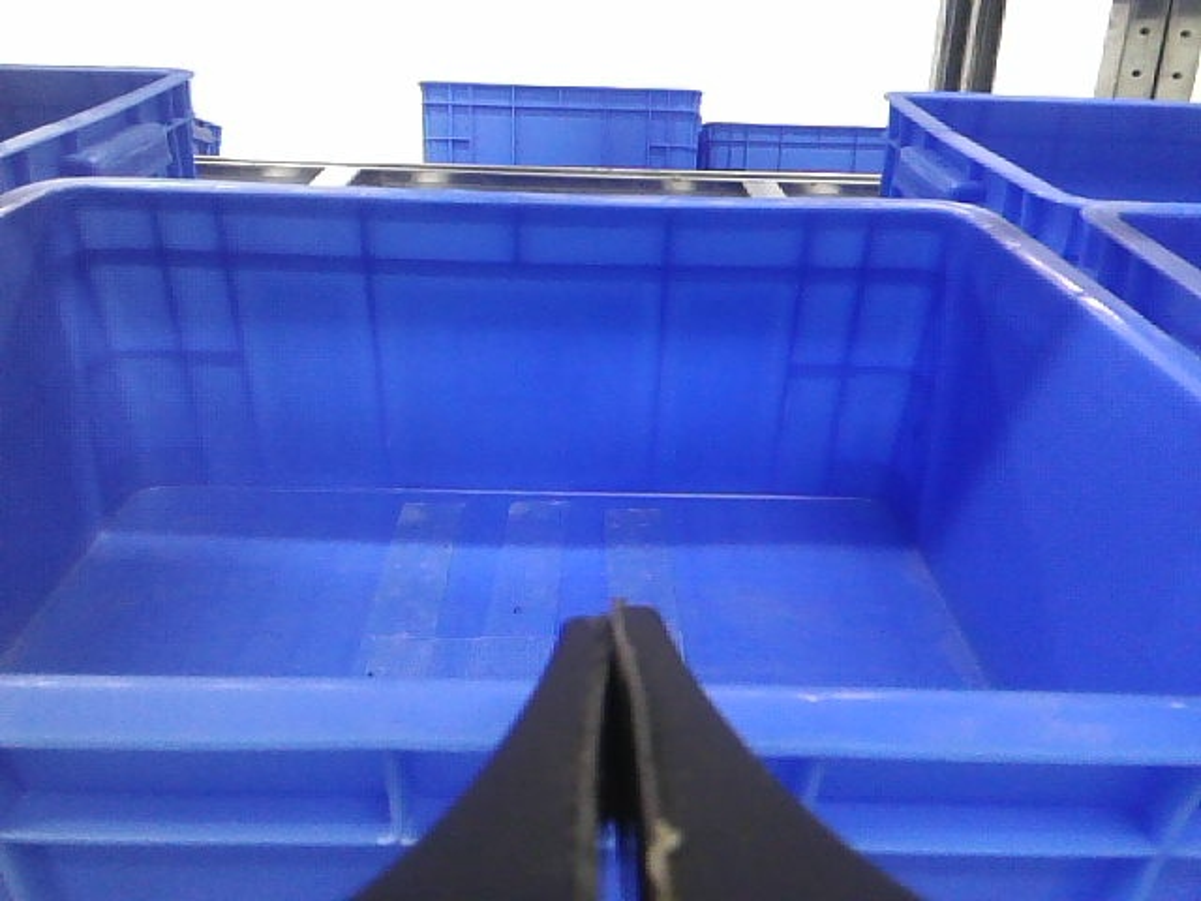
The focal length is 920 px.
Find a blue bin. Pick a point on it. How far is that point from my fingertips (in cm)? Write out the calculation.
Where the fingertips would meet: pixel (613, 680), depth: about 11.7 cm
Blue bin: pixel (477, 122), depth: about 104.1 cm
Ahead = object depth - fingertip depth = 104.1 - 11.7 = 92.4 cm
Right of the fingertips: about -14.8 cm
Down from the fingertips: about -37.9 cm
Distance = sqrt(ahead^2 + right^2 + down^2) = sqrt(92.4^2 + (-14.8)^2 + (-37.9)^2) = 101.0 cm
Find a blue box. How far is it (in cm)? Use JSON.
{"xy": [77, 141], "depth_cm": 49.1}
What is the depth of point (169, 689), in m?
0.160
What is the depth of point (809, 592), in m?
0.405
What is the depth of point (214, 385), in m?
0.434
